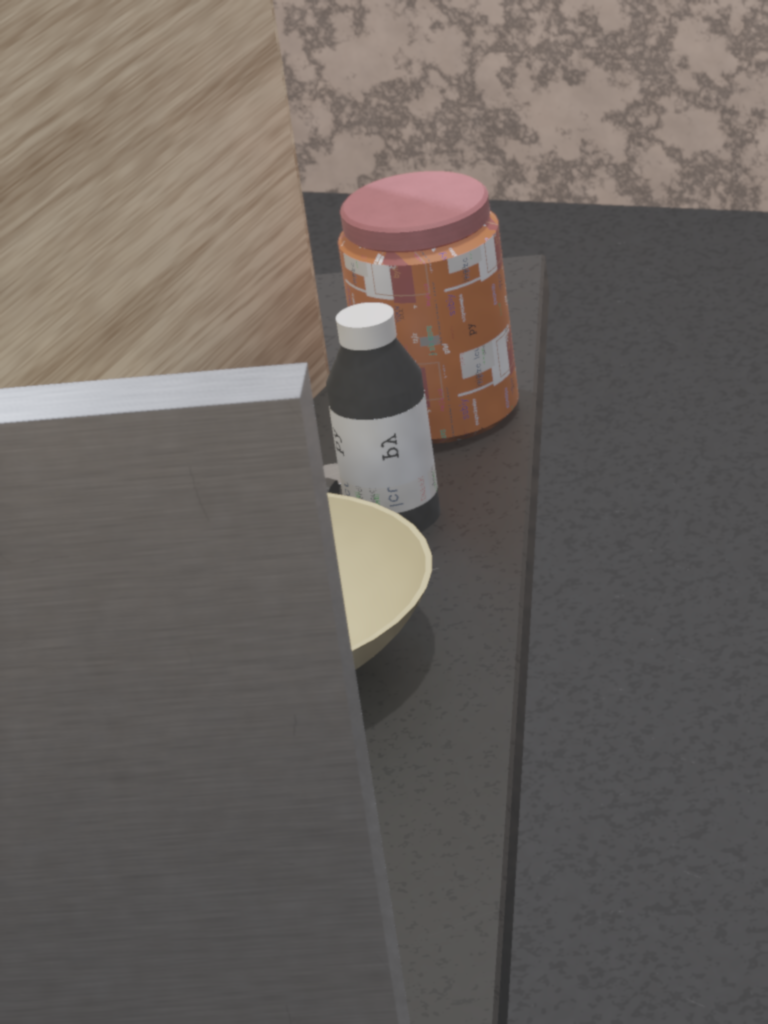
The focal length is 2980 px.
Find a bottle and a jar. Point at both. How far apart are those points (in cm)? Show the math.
Bottle: pixel (381, 417), depth ≈ 155.1 cm
Jar: pixel (437, 291), depth ≈ 162.6 cm
Difference across the image ≈ 7.7 cm
Depth difference = 162.6 - 155.1 = 7.5 cm
Distance = sqrt(difference across the image^2 + depth difference^2) = sqrt(7.7^2 + 7.5^2) = 10.7 cm
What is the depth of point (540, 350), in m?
1.78
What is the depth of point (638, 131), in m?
4.02
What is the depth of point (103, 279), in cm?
152.5
